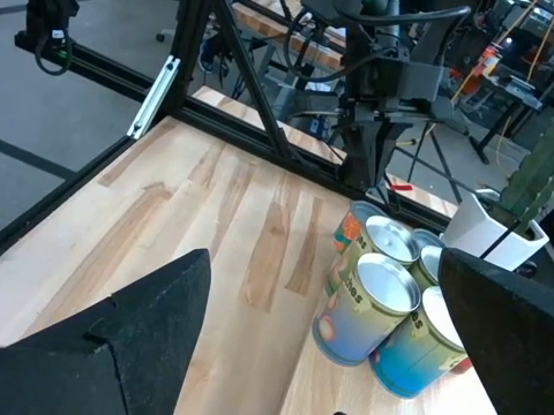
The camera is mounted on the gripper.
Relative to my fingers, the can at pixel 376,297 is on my right.
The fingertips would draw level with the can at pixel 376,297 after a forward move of nineteen centimetres.
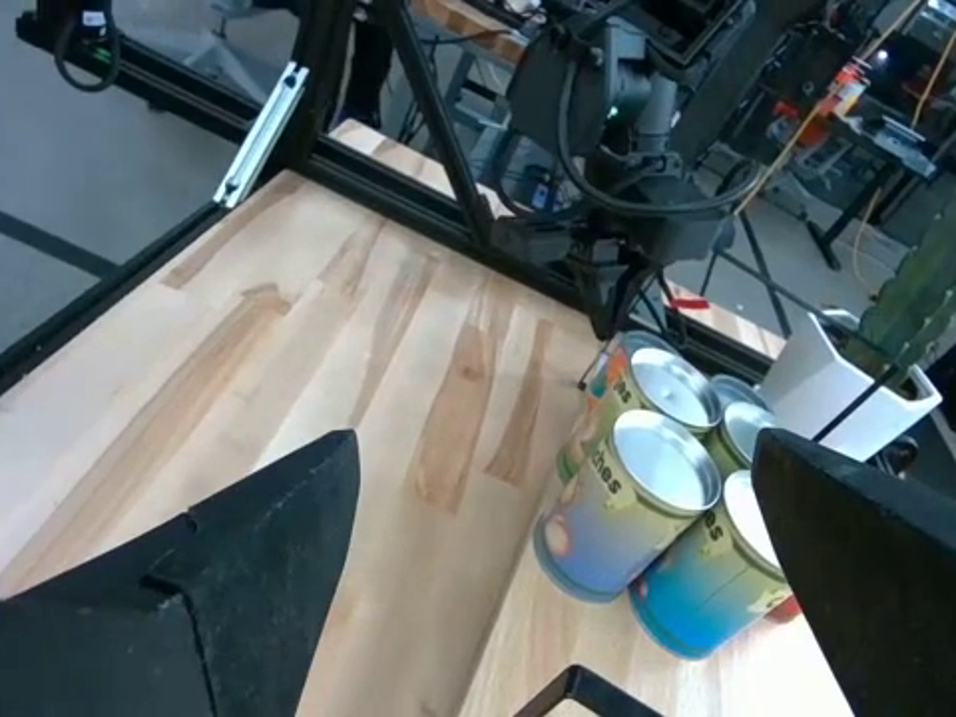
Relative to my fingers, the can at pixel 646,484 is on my right.
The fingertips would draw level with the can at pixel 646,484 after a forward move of nineteen centimetres.
